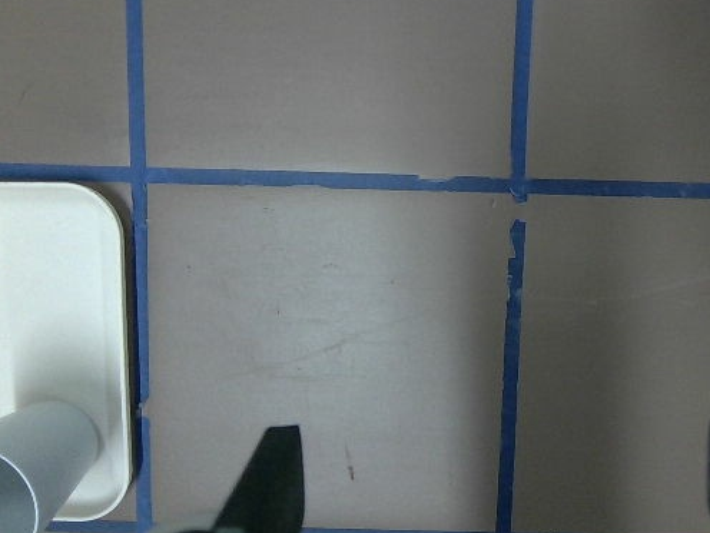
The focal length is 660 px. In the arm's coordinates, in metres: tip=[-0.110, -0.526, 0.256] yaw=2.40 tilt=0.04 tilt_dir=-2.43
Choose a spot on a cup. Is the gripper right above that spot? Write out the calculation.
Cup: at (43, 446)
Going straight down, the gripper lands at: (471, 260)
Gap right in the image ≈ -0.251 m
Gap up in the image ≈ -0.097 m
Image right, in the arm's axes = (cos(yaw), sin(yaw)) = (cos(2.40), sin(2.40)) = (-0.737, 0.675)
Image up, in the arm's axes = (-sin(yaw), cos(yaw)) = (-0.675, -0.737)
Move = gap right * image right + gap up * image up = -0.251 * (-0.737, 0.675) + (-0.097) * (-0.675, -0.737) = (0.250, -0.098) m
Target = tip + move = (-0.110, -0.526) + (0.250, -0.098) = (0.140, -0.624) m
Distance to move = sqrt(0.250^2 + (-0.098)^2) = 0.269 m
Lined up (within 0.02 m)? 0.269 >= 0.02, so no
